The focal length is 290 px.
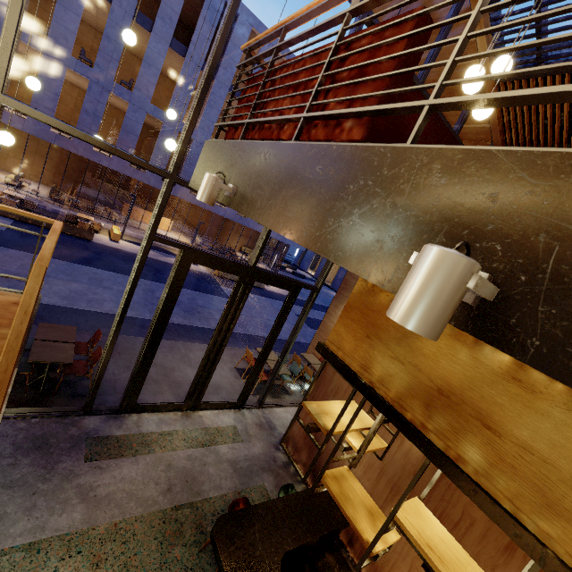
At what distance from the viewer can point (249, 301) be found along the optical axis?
17.8 metres

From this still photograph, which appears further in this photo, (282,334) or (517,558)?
(282,334)

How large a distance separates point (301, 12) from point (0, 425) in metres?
6.77

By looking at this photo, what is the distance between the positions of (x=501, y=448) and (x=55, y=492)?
5419mm

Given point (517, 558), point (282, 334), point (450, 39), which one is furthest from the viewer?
point (282, 334)

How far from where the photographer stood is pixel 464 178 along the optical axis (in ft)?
3.42

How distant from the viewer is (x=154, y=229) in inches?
182

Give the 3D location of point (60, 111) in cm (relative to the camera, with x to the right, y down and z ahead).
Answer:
(-1624, -1257, 2058)

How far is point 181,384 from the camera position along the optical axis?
7250mm

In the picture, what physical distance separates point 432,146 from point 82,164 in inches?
1115

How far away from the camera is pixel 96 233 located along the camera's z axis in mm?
16938

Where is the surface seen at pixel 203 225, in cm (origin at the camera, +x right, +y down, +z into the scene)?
(-842, -614, 2912)

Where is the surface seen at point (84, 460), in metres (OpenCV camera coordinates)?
(-3.22, 2.79, 4.56)

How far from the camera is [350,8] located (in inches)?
73.8

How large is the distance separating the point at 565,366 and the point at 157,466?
598 cm

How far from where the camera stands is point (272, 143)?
87.7 inches

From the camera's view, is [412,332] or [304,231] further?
[412,332]

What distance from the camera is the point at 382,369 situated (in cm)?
255

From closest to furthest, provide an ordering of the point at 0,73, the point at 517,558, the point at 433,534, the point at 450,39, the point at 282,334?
the point at 450,39, the point at 433,534, the point at 0,73, the point at 517,558, the point at 282,334

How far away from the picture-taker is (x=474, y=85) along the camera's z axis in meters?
2.99

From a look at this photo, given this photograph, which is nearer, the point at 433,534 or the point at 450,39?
the point at 450,39

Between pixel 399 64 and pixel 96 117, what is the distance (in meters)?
20.7

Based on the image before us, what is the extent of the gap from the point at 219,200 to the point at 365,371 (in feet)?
7.02
